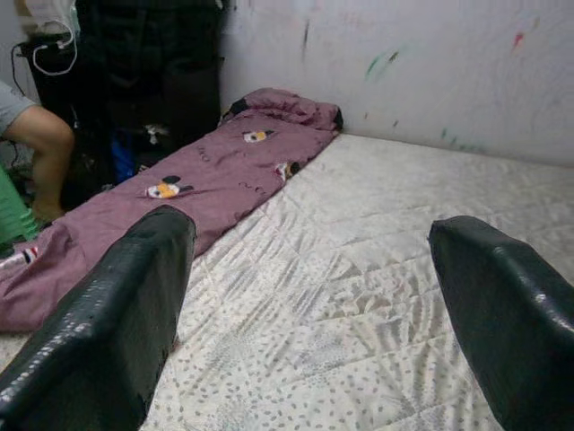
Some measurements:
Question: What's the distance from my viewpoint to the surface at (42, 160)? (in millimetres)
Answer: Roughly 1235 millimetres

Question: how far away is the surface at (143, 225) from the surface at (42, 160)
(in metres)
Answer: Roughly 1.408 metres

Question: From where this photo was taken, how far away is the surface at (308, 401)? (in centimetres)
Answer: Roughly 49.6 centimetres

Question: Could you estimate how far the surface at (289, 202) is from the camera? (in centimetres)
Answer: Roughly 98.1 centimetres

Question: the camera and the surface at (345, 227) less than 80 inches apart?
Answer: Yes

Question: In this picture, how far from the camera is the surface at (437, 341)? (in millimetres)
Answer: Roughly 588 millimetres

